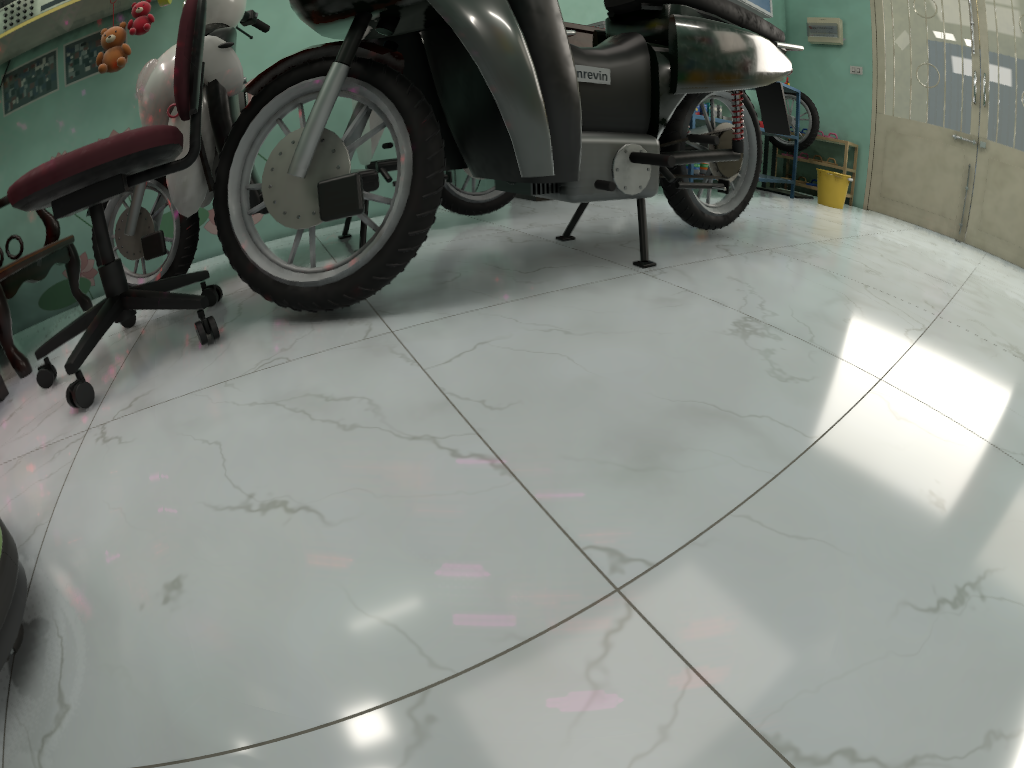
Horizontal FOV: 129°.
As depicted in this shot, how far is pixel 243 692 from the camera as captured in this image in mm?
243

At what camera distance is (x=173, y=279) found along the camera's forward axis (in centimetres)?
89.8

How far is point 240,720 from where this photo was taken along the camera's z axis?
223 millimetres

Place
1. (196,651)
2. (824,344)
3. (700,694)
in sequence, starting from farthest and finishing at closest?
(824,344) → (196,651) → (700,694)

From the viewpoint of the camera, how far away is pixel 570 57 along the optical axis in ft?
2.265

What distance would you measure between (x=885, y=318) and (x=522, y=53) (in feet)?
3.125

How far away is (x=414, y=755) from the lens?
0.718 feet

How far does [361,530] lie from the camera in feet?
1.295

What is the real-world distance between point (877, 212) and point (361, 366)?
419.5 centimetres

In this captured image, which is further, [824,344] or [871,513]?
[824,344]

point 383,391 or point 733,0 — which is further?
point 733,0

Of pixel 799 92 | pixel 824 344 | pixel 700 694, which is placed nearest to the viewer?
pixel 700 694

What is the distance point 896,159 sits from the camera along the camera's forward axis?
7.732 feet

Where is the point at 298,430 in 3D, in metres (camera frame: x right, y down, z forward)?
(-0.273, 0.059, 0.535)

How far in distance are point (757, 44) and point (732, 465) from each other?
4.130 feet

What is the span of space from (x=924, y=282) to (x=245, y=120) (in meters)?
2.015

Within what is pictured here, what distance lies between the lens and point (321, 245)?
4.995ft

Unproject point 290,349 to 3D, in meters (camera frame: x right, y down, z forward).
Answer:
(-0.397, -0.062, 0.748)

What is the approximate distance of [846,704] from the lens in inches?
8.10

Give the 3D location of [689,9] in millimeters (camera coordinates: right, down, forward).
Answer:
(449, -948, 813)

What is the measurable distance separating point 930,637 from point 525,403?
1.706 feet

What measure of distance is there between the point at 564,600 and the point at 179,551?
38.1 cm

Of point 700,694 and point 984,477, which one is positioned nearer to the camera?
point 700,694
